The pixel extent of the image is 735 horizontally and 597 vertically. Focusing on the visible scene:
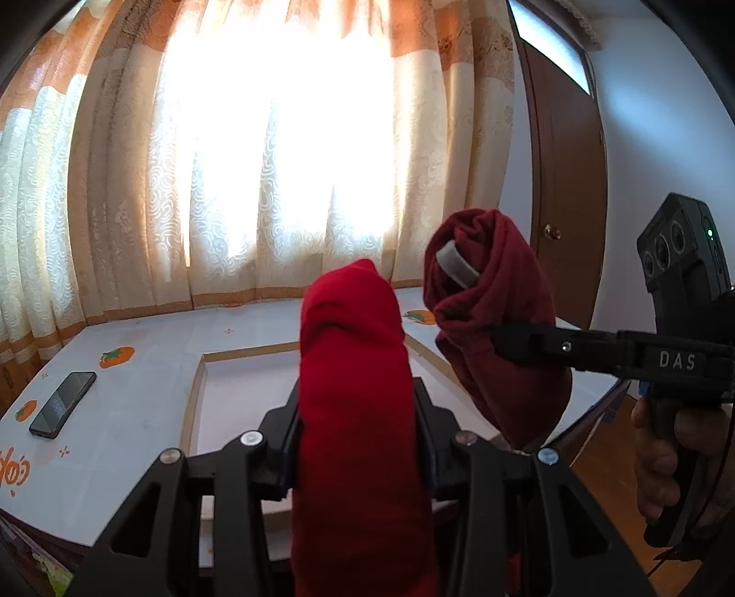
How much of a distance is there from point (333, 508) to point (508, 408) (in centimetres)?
10.2

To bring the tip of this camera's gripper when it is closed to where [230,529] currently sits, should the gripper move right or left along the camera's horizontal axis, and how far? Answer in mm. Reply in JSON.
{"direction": "left", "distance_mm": 27}

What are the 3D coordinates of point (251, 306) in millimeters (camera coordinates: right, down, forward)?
(-246, -17, 611)

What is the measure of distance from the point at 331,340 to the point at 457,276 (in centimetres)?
6.3

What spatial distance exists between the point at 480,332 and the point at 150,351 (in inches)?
19.91

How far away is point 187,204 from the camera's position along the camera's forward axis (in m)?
0.486

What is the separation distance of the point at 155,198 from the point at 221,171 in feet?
0.513

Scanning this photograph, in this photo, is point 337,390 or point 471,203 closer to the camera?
point 337,390

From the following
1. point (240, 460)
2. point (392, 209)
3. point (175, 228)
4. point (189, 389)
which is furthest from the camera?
point (392, 209)

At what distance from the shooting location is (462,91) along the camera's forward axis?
55.6cm

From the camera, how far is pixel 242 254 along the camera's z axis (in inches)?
22.95

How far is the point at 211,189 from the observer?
48.8 centimetres

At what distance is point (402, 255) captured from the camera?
712 millimetres

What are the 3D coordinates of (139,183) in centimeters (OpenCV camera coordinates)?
(-47.2, -27.9, 41.4)

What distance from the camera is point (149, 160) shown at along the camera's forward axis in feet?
1.303

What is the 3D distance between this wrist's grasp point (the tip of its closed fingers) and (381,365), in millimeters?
43

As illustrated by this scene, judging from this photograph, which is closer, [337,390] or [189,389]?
[337,390]

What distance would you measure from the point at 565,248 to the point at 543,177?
1.188ft

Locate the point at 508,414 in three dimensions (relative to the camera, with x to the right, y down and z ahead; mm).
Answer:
(78, 52, 125)

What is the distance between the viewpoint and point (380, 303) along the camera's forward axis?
4.24 inches

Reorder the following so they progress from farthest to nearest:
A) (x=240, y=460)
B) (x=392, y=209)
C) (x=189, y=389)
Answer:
(x=392, y=209) → (x=189, y=389) → (x=240, y=460)

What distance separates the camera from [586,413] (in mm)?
253

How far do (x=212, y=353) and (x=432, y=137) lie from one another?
2.209ft

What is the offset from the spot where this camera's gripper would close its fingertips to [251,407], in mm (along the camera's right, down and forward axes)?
(-124, 72, 161)

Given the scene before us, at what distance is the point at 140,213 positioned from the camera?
443 mm

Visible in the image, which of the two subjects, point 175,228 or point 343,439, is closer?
point 343,439

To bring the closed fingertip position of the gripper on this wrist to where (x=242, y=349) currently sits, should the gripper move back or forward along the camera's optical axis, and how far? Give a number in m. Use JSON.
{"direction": "forward", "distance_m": 0.236}
